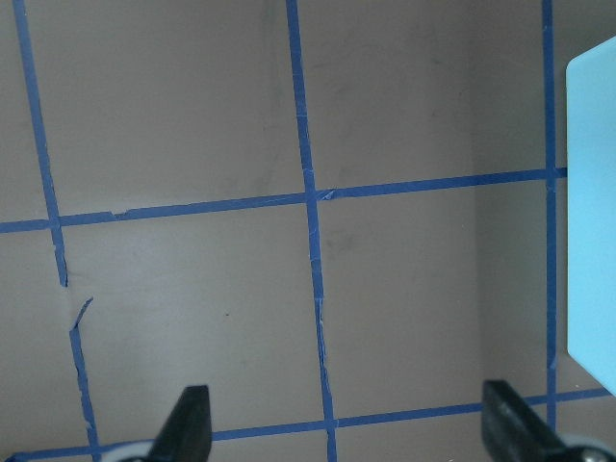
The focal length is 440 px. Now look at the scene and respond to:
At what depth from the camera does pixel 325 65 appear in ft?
1.359

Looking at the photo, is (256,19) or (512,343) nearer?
(256,19)

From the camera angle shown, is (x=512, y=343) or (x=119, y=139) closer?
(x=119, y=139)

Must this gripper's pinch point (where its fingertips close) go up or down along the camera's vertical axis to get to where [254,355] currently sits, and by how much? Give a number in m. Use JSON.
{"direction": "down", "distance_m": 0.071}

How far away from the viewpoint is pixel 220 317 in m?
0.449

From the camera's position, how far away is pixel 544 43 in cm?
42.0

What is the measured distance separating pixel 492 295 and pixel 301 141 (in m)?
0.250

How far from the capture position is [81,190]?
0.423 meters

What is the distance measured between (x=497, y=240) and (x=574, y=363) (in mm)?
164

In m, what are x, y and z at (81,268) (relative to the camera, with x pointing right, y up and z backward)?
(-0.227, -0.039, -0.434)

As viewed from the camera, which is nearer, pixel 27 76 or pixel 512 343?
pixel 27 76

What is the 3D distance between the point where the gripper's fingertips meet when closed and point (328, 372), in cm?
31.7

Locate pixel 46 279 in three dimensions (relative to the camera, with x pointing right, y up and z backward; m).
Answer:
(-0.262, -0.051, -0.435)

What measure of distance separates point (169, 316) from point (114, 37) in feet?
0.879

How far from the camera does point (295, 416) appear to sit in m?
0.470

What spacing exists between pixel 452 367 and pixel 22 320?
0.440m

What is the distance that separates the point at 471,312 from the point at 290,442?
236mm

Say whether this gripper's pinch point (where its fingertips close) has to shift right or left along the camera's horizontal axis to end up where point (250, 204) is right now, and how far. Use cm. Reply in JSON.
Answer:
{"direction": "left", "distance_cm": 7.2}

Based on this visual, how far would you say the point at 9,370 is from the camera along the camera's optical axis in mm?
447

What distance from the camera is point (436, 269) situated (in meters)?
0.451

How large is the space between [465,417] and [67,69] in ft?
1.729

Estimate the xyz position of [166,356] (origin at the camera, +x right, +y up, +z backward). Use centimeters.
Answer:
(-15.1, -13.1, -45.3)

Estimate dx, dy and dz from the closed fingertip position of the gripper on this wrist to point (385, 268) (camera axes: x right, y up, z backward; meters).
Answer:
(0.061, 0.020, -0.288)

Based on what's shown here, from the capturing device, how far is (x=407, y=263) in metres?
0.448

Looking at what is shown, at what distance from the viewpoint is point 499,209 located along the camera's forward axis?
443 millimetres
